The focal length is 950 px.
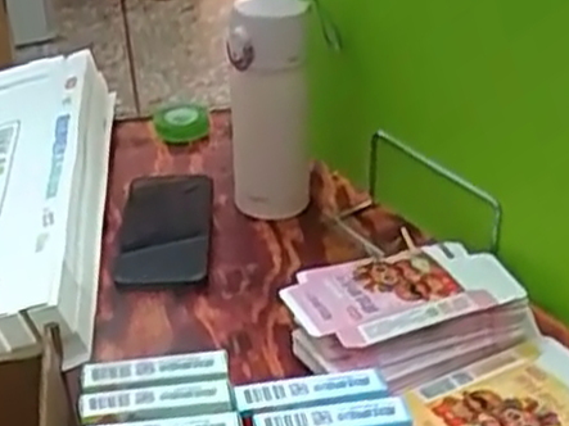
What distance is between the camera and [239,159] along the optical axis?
836 mm

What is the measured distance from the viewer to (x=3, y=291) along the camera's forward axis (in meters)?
0.70

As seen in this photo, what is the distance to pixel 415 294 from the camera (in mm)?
698

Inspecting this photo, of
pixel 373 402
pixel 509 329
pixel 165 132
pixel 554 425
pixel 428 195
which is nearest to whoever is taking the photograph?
pixel 373 402

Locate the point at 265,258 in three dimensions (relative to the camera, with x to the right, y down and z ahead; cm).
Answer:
(-1.6, 3.8, 79.7)

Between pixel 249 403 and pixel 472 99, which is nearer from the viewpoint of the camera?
pixel 249 403

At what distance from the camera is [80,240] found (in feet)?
2.51

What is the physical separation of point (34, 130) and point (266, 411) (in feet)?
1.49

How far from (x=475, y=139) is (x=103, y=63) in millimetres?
1703

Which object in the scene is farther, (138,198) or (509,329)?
(138,198)

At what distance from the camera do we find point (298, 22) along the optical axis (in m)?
0.75

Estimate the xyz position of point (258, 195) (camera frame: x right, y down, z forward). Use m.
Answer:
(-0.023, -0.015, 0.845)

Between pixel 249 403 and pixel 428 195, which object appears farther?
pixel 428 195

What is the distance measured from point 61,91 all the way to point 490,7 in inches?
16.80

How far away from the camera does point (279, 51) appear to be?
0.77 meters

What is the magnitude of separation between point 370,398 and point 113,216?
1.219 feet

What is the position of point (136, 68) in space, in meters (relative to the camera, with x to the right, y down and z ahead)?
(-0.393, -0.384, 2.522)

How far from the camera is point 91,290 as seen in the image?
74.4 cm

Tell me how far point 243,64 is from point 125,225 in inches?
7.36

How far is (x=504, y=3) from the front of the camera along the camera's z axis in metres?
0.94

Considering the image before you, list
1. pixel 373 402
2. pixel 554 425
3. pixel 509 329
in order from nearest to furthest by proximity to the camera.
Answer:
pixel 373 402 < pixel 554 425 < pixel 509 329

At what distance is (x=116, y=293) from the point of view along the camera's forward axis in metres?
0.78
